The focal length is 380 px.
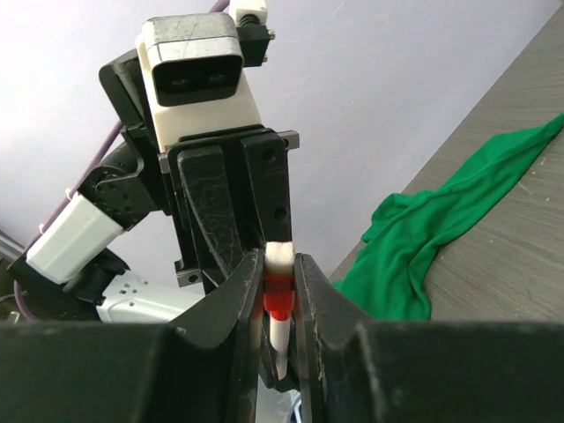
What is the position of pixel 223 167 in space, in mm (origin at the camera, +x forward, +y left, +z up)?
(193, 30, 22)

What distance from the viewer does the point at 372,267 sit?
504 mm

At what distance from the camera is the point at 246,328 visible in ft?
0.261

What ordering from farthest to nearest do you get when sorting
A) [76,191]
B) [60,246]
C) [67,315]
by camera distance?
[67,315] > [60,246] > [76,191]

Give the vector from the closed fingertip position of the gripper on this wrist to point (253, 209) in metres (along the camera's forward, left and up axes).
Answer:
(0.052, 0.013, 0.021)

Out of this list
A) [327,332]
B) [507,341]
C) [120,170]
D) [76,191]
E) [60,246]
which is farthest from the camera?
[60,246]

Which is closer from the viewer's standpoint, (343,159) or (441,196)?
(441,196)

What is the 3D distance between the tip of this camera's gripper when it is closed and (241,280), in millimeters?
41

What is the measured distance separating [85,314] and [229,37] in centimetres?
40.2

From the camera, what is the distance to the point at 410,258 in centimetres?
49.5

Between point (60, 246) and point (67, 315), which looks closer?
point (60, 246)

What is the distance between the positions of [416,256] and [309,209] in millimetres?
288

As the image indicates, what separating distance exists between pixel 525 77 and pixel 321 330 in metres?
0.652

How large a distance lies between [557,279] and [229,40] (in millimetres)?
344

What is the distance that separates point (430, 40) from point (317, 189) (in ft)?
1.138

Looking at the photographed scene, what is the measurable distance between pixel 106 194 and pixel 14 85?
470mm

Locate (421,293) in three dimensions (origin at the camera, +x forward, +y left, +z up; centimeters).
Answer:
(45.5, -16.8, -9.9)

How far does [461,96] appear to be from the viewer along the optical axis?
0.742 meters

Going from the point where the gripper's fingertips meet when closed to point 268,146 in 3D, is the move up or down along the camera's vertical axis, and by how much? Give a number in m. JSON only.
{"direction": "up", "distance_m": 0.054}

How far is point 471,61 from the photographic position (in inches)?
28.74

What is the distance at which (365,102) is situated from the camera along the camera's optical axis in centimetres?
71.6

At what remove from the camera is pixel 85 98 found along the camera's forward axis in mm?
642

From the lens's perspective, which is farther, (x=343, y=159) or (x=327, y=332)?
(x=343, y=159)

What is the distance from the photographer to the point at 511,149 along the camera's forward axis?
0.471 m

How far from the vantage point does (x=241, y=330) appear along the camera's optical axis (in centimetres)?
7.7

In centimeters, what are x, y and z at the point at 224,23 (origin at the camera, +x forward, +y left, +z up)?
(17.7, 2.7, 8.7)

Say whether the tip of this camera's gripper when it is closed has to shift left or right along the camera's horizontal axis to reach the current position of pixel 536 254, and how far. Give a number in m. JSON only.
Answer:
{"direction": "right", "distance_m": 0.252}
